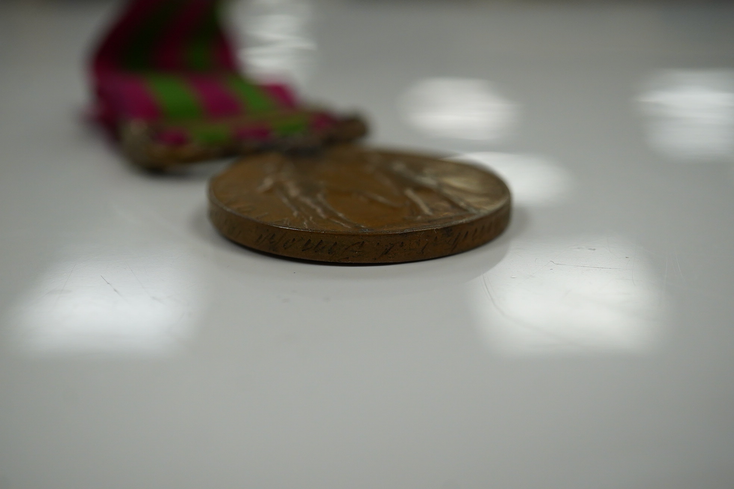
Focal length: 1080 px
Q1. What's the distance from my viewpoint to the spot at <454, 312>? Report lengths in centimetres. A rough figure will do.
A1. About 12 centimetres

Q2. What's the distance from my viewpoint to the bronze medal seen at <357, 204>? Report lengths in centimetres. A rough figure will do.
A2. About 13 centimetres

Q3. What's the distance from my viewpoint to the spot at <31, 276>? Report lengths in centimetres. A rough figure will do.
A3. About 12 centimetres

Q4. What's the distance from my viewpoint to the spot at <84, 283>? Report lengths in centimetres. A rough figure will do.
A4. About 12 centimetres

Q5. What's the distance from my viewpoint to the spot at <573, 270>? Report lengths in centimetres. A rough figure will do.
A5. About 12 centimetres

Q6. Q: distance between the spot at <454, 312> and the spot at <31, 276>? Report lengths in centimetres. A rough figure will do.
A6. About 5 centimetres

